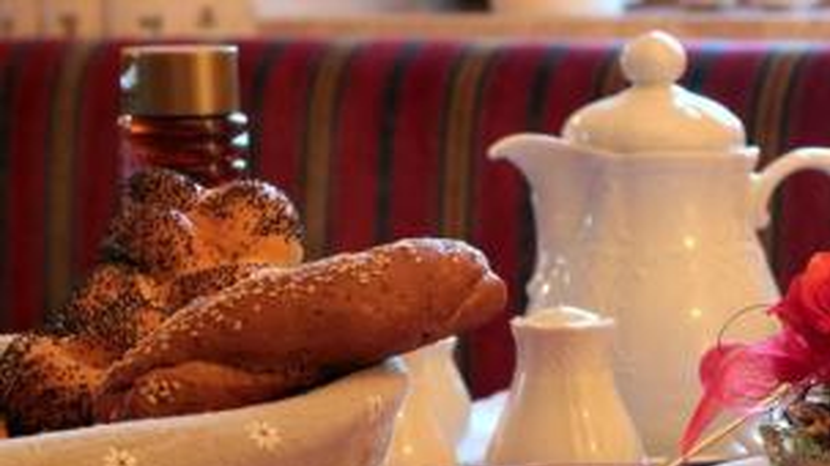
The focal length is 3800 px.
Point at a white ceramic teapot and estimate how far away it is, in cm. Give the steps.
Pixel: (661, 226)
Endpoints: (650, 34), (672, 450)
Span in the image = sqrt((672 - 650)^2 + (450 - 34)^2) = 417 px
Actual span: about 16.8 cm
Distance from the camera = focal length * actual span / span in the image = 3800 * 16.8 / 417 = 153.1 cm
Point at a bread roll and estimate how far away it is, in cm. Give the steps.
Pixel: (305, 327)
Endpoints: (102, 387), (488, 270)
Span in the image = sqrt((488 - 102)^2 + (387 - 270)^2) = 403 px
Actual span: about 12.5 cm
Distance from the camera = focal length * actual span / span in the image = 3800 * 12.5 / 403 = 117.9 cm
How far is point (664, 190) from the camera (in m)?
1.532
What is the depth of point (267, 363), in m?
1.177
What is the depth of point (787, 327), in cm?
120.8
